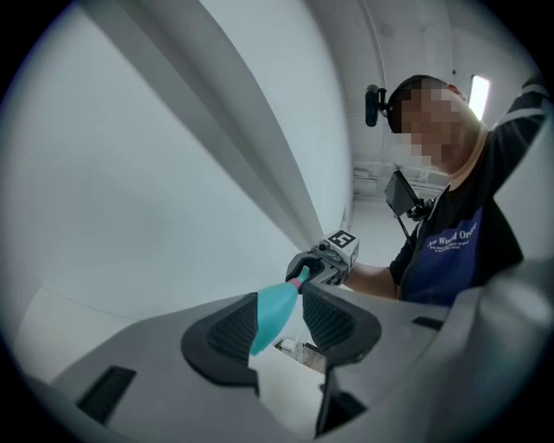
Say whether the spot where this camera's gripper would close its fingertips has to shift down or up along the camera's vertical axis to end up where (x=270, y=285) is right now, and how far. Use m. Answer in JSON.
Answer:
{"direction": "down", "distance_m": 0.350}

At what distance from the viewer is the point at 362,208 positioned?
94.15 inches

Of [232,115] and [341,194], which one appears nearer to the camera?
[232,115]

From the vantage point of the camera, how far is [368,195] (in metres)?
2.319

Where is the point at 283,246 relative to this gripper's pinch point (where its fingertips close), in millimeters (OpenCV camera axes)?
(20, 107, 708)

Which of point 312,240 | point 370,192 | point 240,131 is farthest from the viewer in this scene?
point 370,192

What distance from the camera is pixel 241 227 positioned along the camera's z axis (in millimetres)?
515

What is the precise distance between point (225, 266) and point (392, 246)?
257.8 cm

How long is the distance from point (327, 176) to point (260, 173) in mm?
473

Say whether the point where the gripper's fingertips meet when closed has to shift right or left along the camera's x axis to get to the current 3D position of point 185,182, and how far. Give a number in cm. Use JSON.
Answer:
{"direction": "left", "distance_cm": 27.2}

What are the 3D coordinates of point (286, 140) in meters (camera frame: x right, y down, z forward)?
(0.025, -0.259, 0.380)

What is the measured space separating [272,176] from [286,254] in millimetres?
519

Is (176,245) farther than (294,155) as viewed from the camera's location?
No

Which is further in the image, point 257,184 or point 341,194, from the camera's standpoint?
point 341,194

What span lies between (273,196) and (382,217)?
97.92 inches

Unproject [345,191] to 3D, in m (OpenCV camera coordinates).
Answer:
(0.832, -0.367, 1.507)

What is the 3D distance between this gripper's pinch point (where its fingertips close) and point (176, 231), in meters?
0.365

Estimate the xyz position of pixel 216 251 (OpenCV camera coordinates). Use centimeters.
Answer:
(-22.4, 11.0, 43.7)

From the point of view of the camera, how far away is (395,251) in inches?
69.59

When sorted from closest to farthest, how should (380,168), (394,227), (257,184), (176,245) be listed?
1. (176,245)
2. (257,184)
3. (380,168)
4. (394,227)

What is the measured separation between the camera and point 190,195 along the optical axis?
33.5 centimetres

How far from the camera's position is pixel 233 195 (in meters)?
0.458

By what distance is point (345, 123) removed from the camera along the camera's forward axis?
1.123 m

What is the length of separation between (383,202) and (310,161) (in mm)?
2570

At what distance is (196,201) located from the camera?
354mm

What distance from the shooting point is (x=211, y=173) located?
374mm

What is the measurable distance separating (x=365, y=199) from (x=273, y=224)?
8.319 feet
